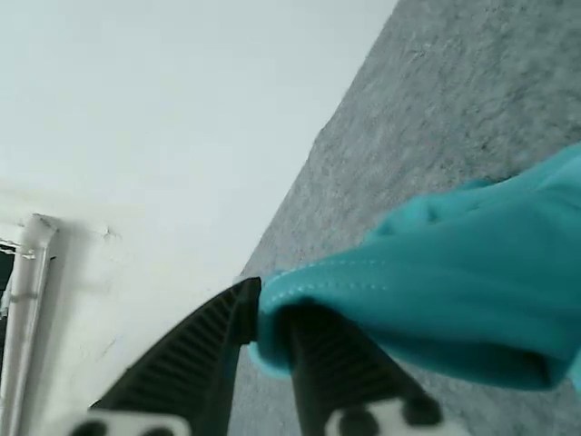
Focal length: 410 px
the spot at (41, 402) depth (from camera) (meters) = 0.822
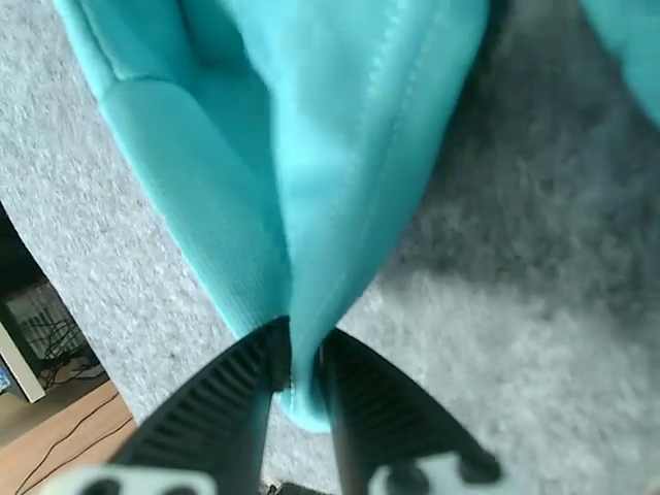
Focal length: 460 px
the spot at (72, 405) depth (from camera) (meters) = 1.222
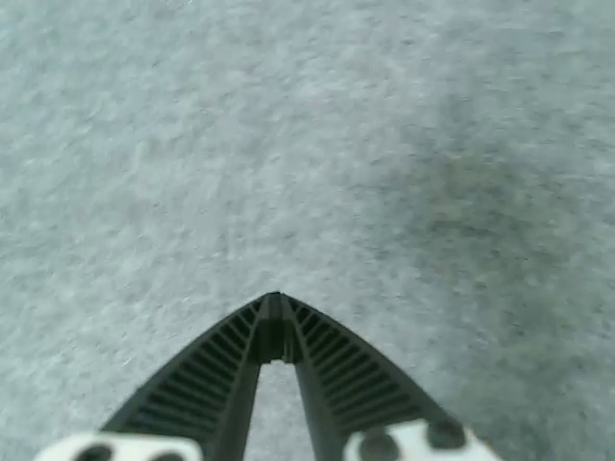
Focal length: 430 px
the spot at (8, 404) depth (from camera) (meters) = 0.294
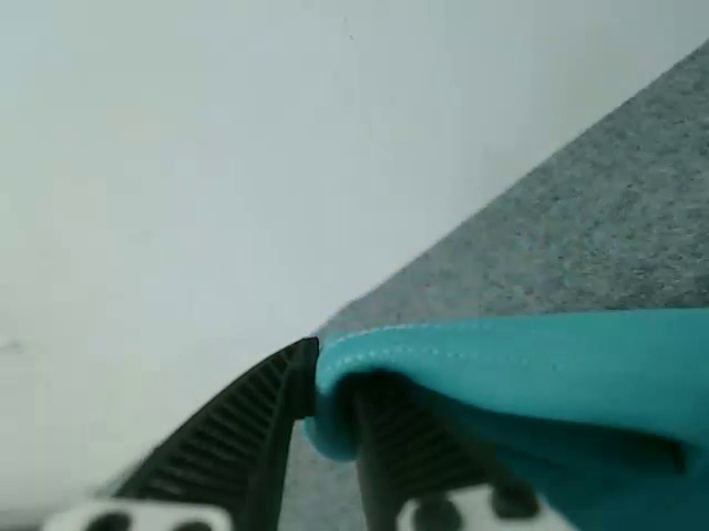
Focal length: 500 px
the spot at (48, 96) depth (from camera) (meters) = 0.334
